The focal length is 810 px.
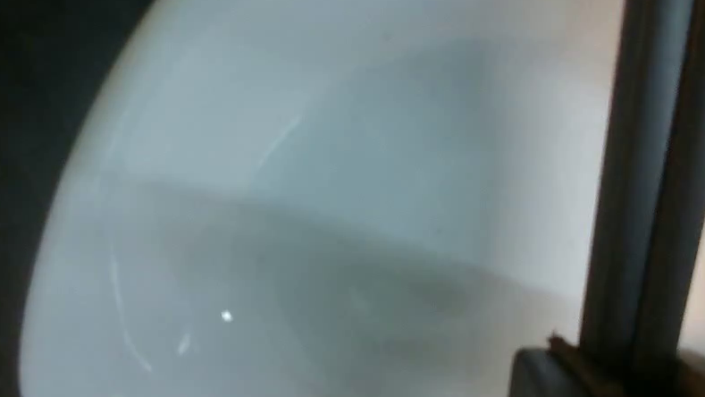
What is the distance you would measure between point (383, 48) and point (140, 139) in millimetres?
41

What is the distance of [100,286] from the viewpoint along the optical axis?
0.13 metres

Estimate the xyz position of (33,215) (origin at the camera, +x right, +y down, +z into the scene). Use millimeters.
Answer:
(-58, 3, 144)

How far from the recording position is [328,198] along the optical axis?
141mm

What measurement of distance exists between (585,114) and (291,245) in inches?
2.14

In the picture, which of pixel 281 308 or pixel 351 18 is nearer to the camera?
pixel 351 18

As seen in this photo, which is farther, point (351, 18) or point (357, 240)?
point (357, 240)

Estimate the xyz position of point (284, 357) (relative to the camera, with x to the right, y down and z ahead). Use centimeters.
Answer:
(-1.2, 2.9, 14.8)

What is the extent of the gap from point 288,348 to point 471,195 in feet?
0.14

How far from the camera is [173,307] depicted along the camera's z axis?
0.14 meters

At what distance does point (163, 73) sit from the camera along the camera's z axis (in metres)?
0.12

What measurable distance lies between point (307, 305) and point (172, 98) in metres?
0.05

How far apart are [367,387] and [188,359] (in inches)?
1.36

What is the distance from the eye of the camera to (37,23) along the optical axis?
0.14m

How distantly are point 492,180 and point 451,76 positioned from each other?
0.02 meters

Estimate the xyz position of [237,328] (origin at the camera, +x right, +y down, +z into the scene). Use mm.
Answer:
(-20, 23, 143)

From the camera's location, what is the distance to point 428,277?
0.15 meters

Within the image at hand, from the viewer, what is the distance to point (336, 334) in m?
0.15

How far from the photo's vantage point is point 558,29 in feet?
0.42

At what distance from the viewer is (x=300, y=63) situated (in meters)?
0.13

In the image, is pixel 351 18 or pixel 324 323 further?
pixel 324 323
